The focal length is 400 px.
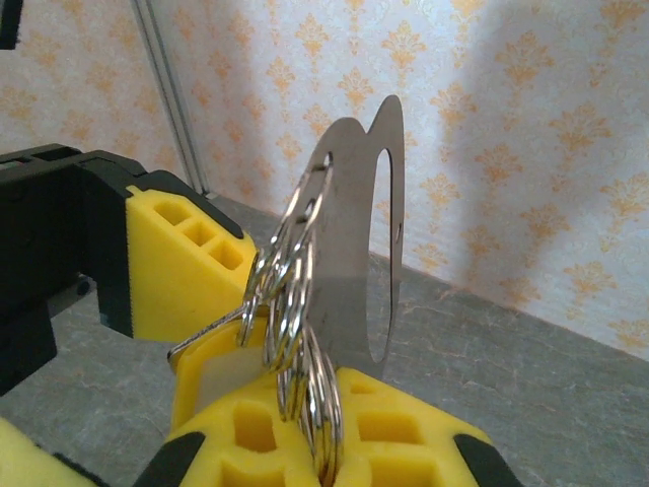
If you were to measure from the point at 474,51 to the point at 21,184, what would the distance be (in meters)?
0.46

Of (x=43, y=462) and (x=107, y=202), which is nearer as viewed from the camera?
(x=43, y=462)

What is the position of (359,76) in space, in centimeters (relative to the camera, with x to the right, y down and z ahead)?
(4.3, -22.7, 54.8)

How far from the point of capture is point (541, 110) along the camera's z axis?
43.7cm

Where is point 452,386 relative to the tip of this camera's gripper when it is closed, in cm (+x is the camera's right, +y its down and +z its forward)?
(15.9, 15.1, 41.2)

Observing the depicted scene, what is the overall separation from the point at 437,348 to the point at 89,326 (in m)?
0.53

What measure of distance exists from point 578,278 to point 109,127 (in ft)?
2.67

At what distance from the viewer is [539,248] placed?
0.52 m

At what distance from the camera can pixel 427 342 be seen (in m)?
0.56

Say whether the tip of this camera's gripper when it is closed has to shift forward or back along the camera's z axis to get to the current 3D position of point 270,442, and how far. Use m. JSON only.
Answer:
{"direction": "back", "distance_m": 0.020}

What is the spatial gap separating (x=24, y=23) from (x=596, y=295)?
898mm

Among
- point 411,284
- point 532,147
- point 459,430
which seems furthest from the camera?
point 411,284

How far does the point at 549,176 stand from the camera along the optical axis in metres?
0.47

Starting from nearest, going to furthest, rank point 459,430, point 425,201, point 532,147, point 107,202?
point 459,430 → point 107,202 → point 532,147 → point 425,201

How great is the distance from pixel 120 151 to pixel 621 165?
0.80 metres

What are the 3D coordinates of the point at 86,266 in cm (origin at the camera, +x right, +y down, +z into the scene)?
(-8.8, 0.9, 14.2)

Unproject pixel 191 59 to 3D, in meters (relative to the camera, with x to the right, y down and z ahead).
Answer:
(-0.256, -0.337, 0.734)

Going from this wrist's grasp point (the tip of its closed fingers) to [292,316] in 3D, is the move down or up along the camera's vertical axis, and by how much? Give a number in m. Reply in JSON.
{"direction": "up", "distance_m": 0.023}

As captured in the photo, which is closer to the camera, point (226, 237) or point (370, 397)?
point (370, 397)

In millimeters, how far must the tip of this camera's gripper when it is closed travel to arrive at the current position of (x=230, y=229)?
71

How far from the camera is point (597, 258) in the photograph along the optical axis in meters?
0.49

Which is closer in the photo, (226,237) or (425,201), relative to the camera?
(226,237)

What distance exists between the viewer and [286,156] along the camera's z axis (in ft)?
2.37

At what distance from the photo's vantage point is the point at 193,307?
0.436 feet

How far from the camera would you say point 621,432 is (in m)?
0.45

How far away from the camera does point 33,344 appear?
131 mm

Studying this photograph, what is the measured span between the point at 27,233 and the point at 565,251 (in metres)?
0.55
